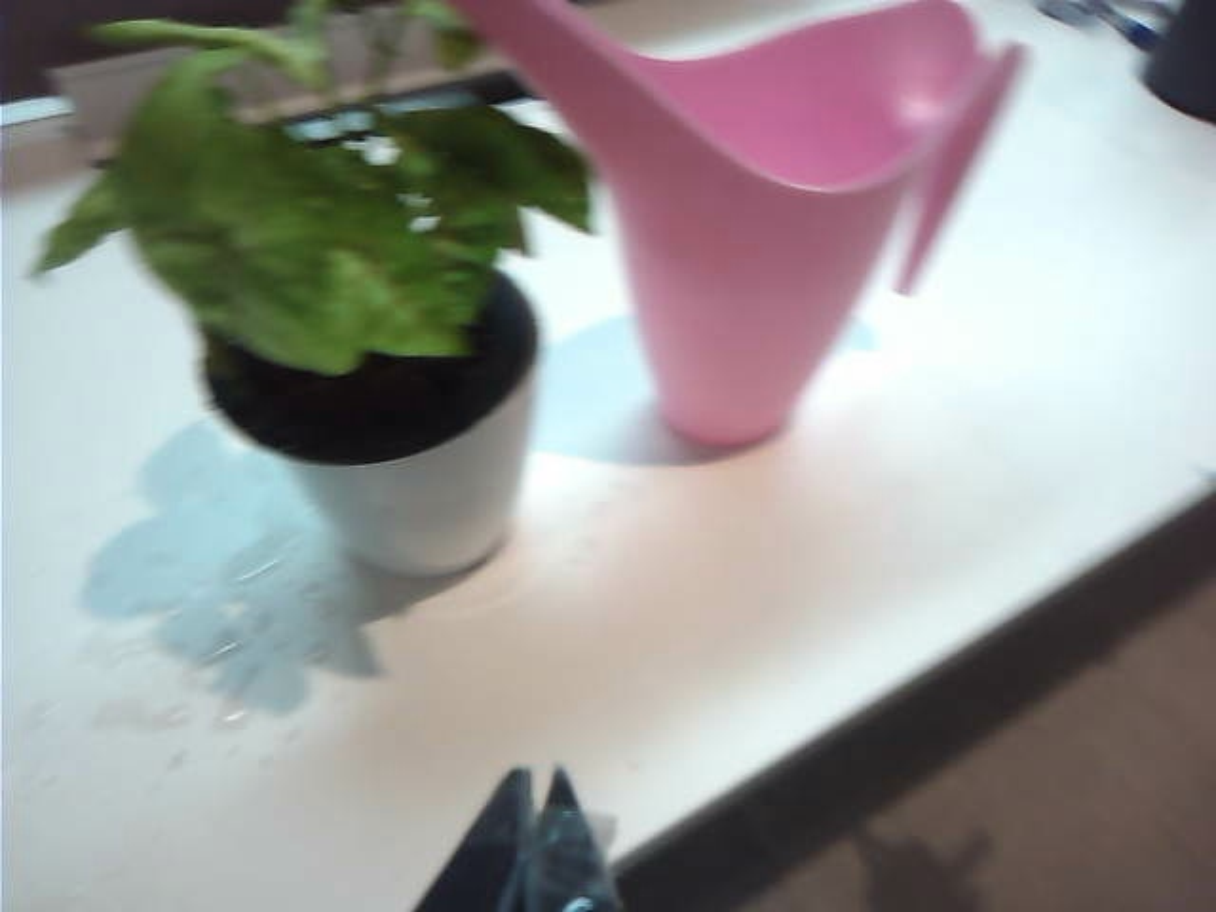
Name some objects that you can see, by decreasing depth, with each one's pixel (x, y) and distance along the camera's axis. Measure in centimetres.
- black object: [392, 407], 33.6 cm
- pink watering can: [757, 190], 32.6 cm
- potted green plant: [350, 306], 24.9 cm

